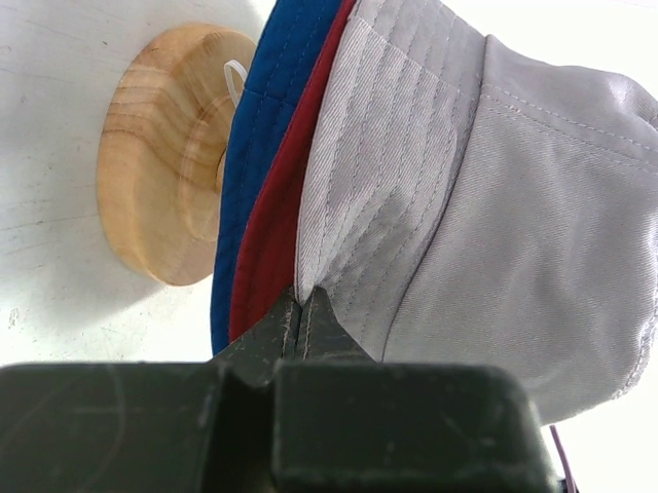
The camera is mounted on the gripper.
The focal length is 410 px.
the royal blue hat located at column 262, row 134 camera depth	13 centimetres.
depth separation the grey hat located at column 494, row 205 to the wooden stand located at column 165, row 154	4 centimetres.
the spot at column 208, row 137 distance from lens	21 centimetres.
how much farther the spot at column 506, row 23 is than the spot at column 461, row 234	51 centimetres.
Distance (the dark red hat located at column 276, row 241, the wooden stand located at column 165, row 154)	10 centimetres.
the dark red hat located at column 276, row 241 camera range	13 centimetres.
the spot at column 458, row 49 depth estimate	15 centimetres.
